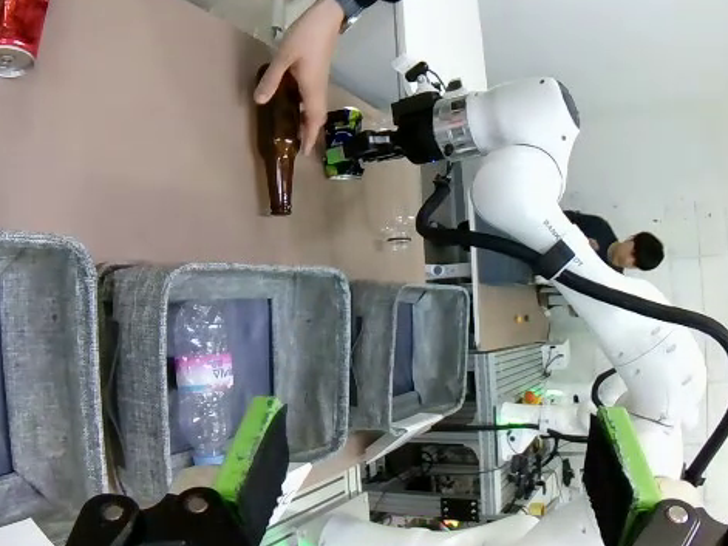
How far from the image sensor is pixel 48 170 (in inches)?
17.31

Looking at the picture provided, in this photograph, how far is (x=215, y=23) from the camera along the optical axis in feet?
2.059

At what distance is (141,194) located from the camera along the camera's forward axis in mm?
532

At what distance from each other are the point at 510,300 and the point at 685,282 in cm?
142.5

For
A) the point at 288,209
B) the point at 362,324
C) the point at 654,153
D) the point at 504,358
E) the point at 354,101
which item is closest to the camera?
the point at 288,209

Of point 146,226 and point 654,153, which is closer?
point 146,226

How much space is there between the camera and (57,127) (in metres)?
0.446

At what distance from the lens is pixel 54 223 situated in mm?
445

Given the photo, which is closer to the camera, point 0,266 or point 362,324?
point 0,266

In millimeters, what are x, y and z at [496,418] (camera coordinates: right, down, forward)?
(494, 546, 2015)

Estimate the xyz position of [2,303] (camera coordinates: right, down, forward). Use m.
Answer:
(-0.289, 0.024, 0.383)

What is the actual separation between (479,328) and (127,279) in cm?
167.2

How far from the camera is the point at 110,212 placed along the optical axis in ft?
1.639

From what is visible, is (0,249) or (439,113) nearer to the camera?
(0,249)

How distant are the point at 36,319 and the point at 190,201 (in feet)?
0.790

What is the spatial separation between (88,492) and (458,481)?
6.303 ft

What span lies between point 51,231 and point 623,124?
11.080 ft

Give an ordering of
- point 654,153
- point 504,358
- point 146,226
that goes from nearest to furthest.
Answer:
point 146,226 → point 504,358 → point 654,153

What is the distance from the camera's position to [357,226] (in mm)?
898

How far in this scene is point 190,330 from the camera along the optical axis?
0.536 metres

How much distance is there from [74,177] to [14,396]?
0.666 ft

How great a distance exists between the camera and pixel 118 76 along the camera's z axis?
506mm

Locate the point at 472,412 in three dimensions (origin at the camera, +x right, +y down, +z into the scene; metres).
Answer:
(0.411, 0.535, 2.079)
